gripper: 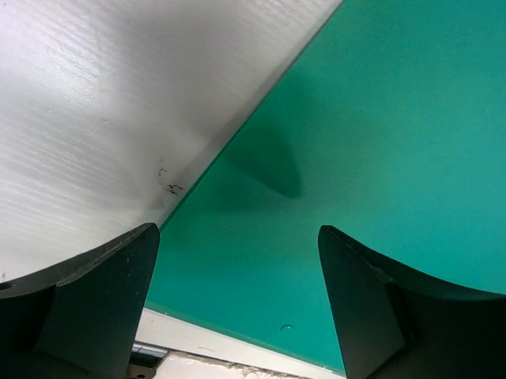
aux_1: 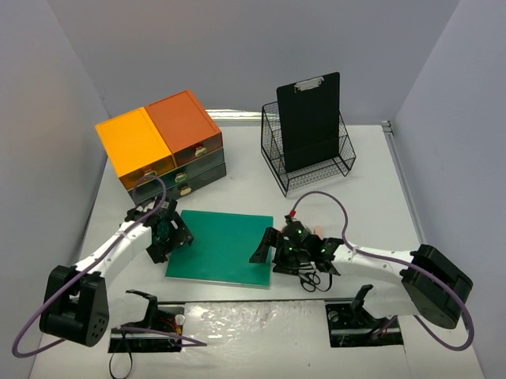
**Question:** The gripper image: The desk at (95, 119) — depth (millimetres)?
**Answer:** 131

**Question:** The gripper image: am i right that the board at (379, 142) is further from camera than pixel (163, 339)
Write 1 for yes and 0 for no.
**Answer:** 0

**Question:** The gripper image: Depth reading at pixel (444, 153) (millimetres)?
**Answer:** 158

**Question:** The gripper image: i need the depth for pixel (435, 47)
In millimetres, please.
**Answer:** 128

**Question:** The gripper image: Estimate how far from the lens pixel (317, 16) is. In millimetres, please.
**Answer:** 118

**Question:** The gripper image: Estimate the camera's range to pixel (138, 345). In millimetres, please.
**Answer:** 235

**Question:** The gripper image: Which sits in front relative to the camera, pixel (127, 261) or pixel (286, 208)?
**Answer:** pixel (127, 261)

